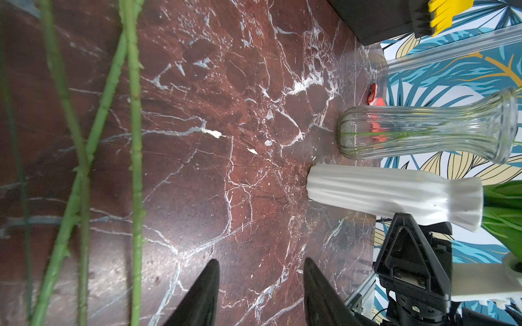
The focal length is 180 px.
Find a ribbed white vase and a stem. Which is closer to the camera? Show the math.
Ribbed white vase: pixel (379, 191), depth: about 22.4 cm
Stem: pixel (127, 12), depth: about 11.4 cm
Comparison: 11.4 < 22.4
Closer: stem
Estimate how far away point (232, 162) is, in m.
0.187
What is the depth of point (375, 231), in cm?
70.1
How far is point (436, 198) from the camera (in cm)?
19.1
